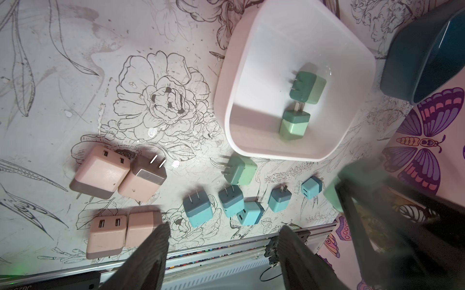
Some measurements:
Along the gripper's pointing direction, the plug at (104, 169) lies ahead of the fingertips by 3 inches.
For alignment with the plug at (104, 169), the direction of travel is left.
